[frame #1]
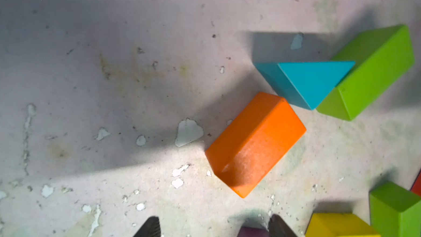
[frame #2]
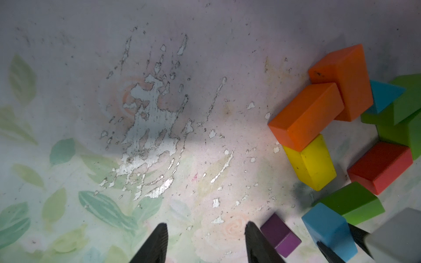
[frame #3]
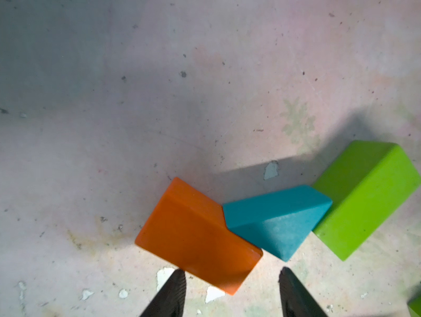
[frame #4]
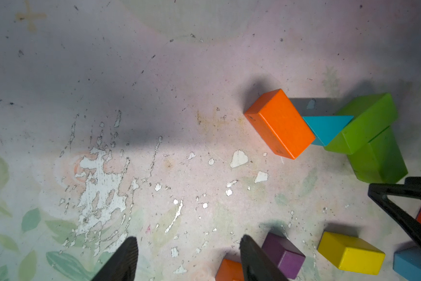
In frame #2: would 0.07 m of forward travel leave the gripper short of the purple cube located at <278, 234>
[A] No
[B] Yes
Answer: [A] No
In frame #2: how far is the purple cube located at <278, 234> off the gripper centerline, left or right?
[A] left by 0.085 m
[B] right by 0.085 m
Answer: [B] right by 0.085 m
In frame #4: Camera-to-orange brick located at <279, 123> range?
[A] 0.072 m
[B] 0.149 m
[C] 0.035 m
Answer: [B] 0.149 m
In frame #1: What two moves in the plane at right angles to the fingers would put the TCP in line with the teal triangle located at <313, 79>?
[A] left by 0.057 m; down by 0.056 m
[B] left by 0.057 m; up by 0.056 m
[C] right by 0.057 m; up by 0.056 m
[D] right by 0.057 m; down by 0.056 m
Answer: [C] right by 0.057 m; up by 0.056 m
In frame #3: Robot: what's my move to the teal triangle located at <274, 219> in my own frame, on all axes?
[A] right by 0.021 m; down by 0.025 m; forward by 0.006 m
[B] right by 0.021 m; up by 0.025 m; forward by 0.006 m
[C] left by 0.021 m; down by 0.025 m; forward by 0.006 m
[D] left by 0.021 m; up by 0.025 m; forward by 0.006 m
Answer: [B] right by 0.021 m; up by 0.025 m; forward by 0.006 m
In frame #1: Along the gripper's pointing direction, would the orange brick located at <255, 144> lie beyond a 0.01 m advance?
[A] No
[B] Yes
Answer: [B] Yes
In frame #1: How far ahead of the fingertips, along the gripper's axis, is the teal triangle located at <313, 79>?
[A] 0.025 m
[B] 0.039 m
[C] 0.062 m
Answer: [B] 0.039 m
